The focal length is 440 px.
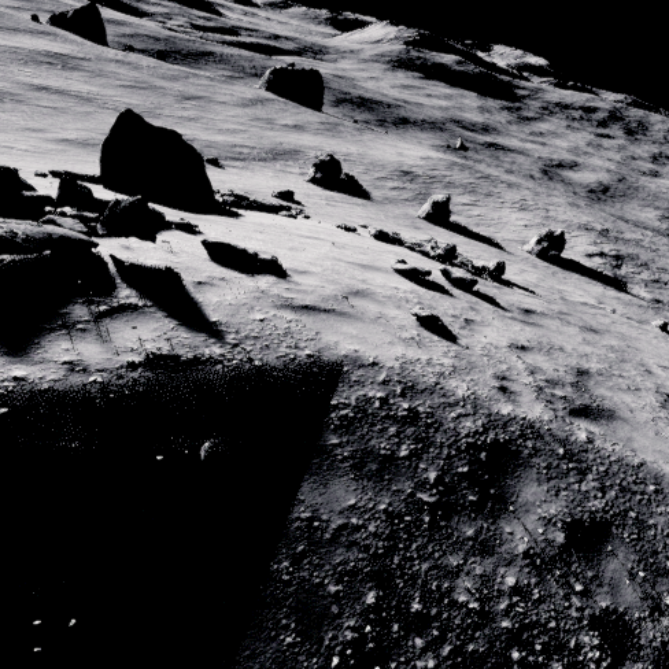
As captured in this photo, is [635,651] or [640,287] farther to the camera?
[640,287]

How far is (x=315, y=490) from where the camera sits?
3575 millimetres

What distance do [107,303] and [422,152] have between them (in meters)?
69.4

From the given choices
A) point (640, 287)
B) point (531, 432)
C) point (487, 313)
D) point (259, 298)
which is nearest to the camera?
point (531, 432)

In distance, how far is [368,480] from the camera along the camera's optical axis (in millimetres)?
3773

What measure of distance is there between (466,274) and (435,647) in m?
9.47

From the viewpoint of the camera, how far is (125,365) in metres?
3.81

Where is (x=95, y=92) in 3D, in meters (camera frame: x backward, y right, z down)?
(-56.51, -28.22, -28.48)

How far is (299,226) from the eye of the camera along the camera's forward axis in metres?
14.2

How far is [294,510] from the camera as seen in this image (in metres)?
3.38

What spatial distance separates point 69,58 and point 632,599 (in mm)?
91623

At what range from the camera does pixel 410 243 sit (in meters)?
17.5

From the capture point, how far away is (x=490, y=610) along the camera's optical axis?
3.12 metres

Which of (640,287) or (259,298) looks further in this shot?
(640,287)

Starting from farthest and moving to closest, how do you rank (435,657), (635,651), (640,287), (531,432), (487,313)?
(640,287) → (487,313) → (531,432) → (635,651) → (435,657)

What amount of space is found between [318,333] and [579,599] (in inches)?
145

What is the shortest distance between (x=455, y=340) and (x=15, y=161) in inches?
1121

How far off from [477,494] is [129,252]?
17.5ft

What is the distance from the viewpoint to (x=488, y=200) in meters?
46.6

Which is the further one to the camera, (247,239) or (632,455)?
(247,239)

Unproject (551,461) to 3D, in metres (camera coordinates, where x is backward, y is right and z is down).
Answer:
(-4.54, 2.36, 1.38)

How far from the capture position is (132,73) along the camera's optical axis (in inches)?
2890

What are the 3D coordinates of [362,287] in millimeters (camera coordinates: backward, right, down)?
(-8146, 538, -847)
